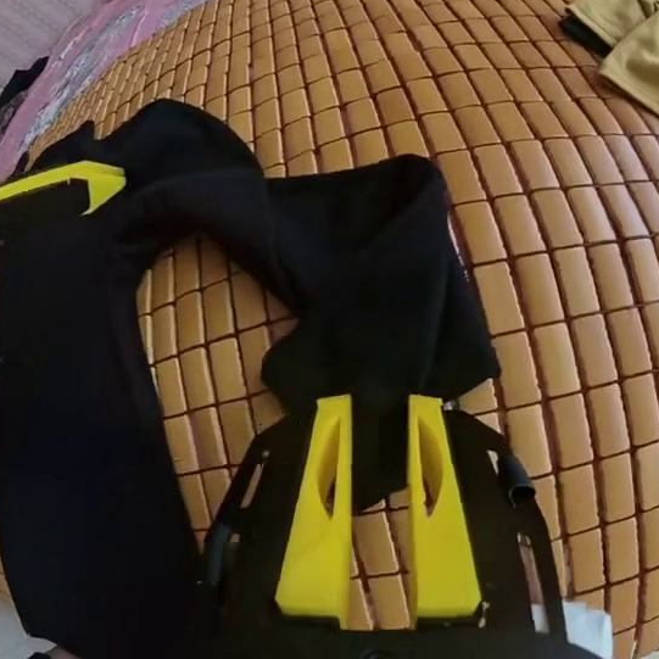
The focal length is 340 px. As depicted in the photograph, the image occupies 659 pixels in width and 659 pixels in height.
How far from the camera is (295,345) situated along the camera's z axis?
18.2 centimetres

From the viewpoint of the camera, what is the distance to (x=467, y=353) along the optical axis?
6.24 inches

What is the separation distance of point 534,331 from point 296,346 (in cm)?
13.0

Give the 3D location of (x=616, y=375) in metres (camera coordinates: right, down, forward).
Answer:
(0.157, 0.019, 0.143)

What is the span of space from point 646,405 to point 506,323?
0.317 feet

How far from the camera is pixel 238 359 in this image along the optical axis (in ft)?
0.719

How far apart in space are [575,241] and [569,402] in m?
0.095

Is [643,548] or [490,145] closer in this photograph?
[643,548]

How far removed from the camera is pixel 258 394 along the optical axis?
0.210 m

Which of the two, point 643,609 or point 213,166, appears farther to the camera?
point 213,166

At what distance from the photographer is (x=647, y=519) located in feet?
0.385

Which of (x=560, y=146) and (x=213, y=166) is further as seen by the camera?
(x=213, y=166)

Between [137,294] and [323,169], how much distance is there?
0.577ft

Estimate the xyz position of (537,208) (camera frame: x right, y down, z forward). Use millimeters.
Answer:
(121, -78, 176)

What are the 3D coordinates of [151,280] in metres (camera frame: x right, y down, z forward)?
(-0.145, -0.043, 0.264)

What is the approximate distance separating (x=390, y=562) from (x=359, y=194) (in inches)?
8.66

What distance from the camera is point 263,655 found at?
37 millimetres

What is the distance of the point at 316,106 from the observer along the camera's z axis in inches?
9.80

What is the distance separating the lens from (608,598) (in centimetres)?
11.3

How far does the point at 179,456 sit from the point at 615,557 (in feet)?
0.974

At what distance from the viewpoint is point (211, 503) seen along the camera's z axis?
0.209 m
